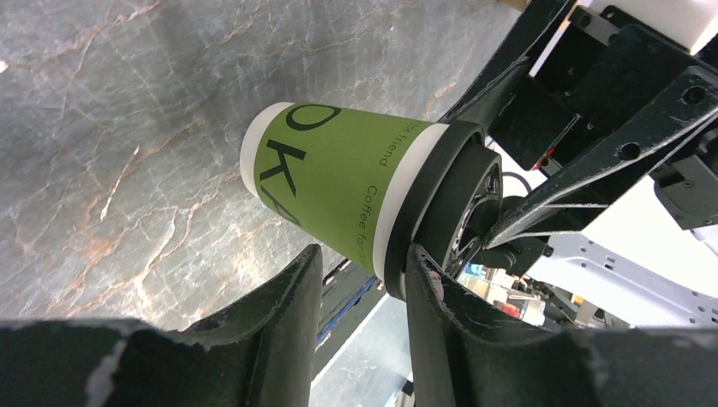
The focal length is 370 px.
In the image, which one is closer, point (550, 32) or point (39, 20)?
point (39, 20)

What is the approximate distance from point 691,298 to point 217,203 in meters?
0.462

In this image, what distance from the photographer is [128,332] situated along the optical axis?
0.033 m

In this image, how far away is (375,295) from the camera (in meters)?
0.443

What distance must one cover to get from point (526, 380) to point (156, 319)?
199 millimetres

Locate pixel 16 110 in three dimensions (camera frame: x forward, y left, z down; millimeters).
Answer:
(117, 107, -29)

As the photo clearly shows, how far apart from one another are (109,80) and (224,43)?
52 mm

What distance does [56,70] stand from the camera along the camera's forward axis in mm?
121

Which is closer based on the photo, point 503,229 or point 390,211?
point 390,211

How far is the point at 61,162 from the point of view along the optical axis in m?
0.131

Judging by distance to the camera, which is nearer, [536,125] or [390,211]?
[390,211]

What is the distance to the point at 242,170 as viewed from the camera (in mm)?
198

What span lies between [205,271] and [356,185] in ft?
0.366

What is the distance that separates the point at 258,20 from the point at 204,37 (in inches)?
1.21

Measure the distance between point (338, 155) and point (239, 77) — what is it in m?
0.066

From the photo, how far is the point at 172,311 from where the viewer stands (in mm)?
198

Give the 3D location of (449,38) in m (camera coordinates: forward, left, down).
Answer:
(0.363, -0.089, -0.162)

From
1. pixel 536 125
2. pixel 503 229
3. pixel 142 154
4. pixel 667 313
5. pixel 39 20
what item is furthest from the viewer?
pixel 667 313

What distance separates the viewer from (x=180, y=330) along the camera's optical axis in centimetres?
20.7

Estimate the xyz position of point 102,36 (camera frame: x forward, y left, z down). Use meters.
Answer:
(0.128, 0.088, -0.058)

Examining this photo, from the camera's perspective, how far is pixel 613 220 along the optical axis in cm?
67.1

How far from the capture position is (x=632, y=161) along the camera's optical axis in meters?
0.173

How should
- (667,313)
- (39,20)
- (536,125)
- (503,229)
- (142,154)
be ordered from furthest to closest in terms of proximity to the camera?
(667,313)
(536,125)
(503,229)
(142,154)
(39,20)
